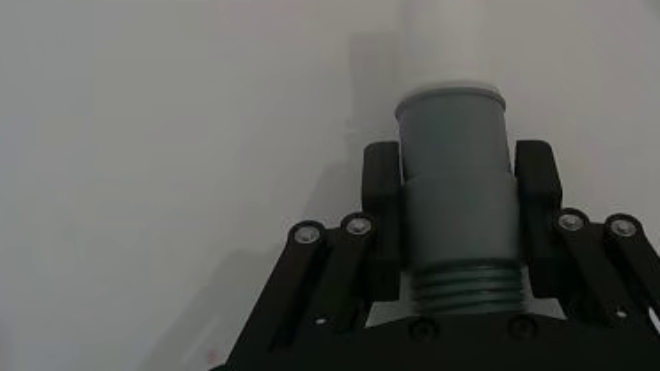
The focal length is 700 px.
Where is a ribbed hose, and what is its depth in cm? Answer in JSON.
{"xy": [488, 286], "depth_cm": 13.5}
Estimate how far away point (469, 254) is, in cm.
13.6
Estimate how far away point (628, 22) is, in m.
0.168
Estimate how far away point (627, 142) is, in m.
0.155
